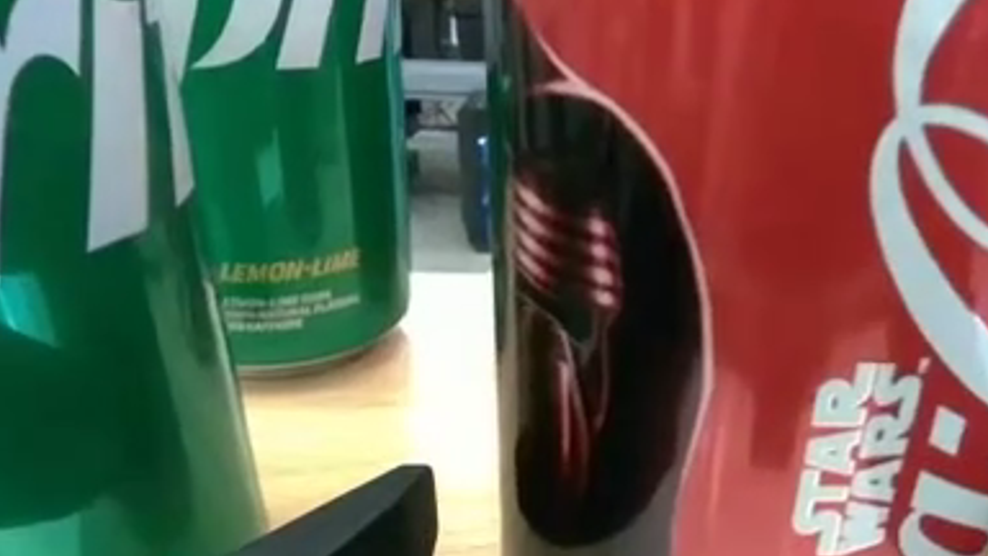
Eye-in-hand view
Knock the green Sprite can @ (24, 469) into the red Coca-Cola can @ (824, 81): which way does the red Coca-Cola can @ (824, 81) go on camera, left or right?
Options: right | left
right
Which way should the green Sprite can @ (24, 469) be pushed to move it toward the middle of the photo, right or left?
Options: right | left
right
Scanning this photo from top to bottom, which of the green Sprite can @ (24, 469) or the red Coca-Cola can @ (824, 81) do you reach last?
Options: the green Sprite can | the red Coca-Cola can
the green Sprite can
Using screen coordinates where y increases downward, is the dy needed to move a cursor from the red Coca-Cola can @ (824, 81) to the green Sprite can @ (24, 469) positive or negative?
Options: negative | positive
positive
